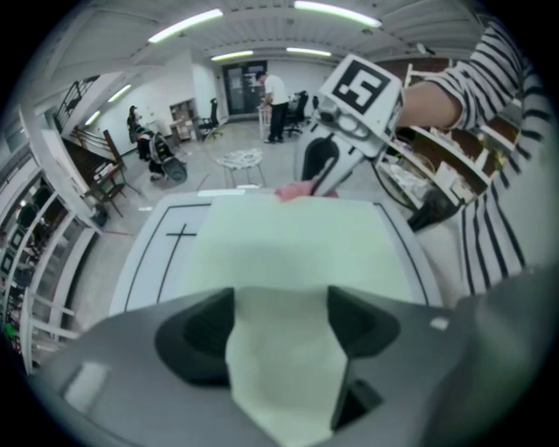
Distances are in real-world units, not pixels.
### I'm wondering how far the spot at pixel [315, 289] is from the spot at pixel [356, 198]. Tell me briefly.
~26 cm

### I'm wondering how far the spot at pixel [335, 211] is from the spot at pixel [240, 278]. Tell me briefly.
~11 cm

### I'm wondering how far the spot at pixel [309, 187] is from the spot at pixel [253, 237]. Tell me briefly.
~11 cm

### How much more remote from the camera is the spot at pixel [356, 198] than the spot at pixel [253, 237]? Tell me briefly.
About 16 cm.

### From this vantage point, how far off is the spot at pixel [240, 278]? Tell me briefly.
About 10 cm.

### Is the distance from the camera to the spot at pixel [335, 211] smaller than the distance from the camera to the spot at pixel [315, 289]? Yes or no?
no

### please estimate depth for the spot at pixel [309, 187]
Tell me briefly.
Maybe 18 cm.

